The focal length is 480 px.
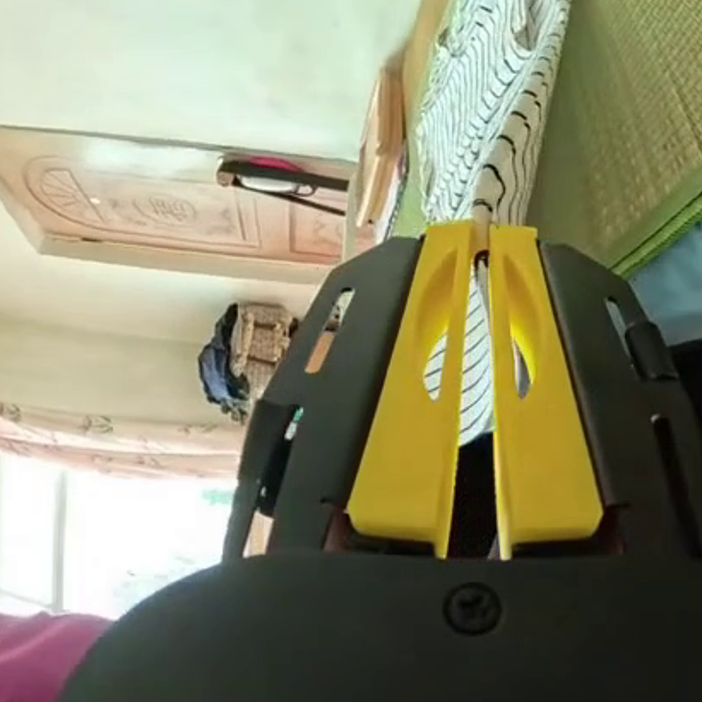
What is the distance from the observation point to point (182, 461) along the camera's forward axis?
11.743 ft

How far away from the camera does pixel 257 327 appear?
3.08 metres

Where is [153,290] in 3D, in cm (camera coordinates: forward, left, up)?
(312.5, 133.2, 34.9)

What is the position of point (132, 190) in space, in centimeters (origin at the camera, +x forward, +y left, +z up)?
(219.1, 110.5, 71.6)

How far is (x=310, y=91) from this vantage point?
1493 millimetres

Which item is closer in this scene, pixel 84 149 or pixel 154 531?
pixel 84 149

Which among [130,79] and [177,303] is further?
[177,303]

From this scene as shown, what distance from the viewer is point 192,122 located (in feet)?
5.53

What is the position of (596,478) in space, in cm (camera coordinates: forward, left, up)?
(6.4, -3.5, -2.0)

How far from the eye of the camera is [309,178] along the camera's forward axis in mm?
1866

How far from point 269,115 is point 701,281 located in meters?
1.68

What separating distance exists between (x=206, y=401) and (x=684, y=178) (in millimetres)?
3857

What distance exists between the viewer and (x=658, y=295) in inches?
11.18

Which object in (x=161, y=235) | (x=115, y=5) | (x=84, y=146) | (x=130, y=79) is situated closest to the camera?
(x=115, y=5)

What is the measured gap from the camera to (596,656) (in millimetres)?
44

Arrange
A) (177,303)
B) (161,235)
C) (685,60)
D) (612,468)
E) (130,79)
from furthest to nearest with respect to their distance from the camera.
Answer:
(177,303) → (161,235) → (130,79) → (685,60) → (612,468)

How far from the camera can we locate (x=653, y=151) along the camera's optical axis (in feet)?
0.82

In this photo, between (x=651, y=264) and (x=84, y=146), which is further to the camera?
(x=84, y=146)

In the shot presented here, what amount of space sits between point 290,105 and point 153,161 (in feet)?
2.50

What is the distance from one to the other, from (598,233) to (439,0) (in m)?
0.93

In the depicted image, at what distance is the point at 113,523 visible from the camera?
12.307ft

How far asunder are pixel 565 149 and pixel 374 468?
0.41 metres

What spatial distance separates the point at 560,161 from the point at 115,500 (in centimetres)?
428.5
